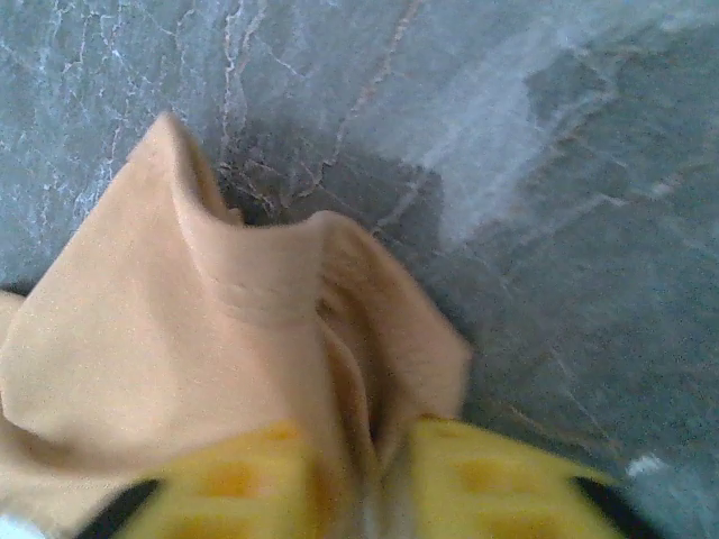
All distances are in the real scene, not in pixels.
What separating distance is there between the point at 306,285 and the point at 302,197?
21 millimetres

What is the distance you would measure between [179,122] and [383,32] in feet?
0.175

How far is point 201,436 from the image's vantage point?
4.36 inches

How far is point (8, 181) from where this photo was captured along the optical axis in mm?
147

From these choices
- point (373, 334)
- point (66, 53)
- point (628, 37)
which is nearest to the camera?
point (628, 37)

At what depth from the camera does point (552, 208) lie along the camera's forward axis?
72 millimetres

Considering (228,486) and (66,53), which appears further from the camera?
(66,53)

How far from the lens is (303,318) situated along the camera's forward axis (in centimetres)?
8.5

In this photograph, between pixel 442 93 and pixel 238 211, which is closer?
pixel 442 93

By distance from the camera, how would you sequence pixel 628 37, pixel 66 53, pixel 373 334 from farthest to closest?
pixel 66 53
pixel 373 334
pixel 628 37

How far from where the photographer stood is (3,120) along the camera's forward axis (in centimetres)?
13.8

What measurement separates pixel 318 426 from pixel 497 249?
4.7 centimetres

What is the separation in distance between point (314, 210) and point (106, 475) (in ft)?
0.354

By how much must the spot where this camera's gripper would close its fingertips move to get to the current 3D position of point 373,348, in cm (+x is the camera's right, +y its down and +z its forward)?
(0.1, -1.9, -0.6)

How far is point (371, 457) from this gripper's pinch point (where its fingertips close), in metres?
0.007

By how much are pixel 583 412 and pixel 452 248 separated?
38 mm

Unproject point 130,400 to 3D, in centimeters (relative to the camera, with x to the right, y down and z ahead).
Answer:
(-6.5, 3.7, 12.1)

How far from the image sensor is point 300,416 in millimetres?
83

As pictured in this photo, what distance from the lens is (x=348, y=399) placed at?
8.7 cm

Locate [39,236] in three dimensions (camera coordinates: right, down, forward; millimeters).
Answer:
(-110, -10, 147)

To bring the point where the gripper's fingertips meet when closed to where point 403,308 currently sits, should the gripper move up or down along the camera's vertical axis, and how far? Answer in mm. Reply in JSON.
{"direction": "up", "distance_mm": 27}

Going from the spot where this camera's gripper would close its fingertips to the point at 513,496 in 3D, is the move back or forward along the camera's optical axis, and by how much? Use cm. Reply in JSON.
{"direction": "back", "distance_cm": 3.4}

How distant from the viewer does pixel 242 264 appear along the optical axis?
0.082 m

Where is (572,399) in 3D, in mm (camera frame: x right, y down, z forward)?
(38, 24, 79)

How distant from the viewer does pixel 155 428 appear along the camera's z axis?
4.66 inches

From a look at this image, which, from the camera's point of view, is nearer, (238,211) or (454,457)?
(454,457)
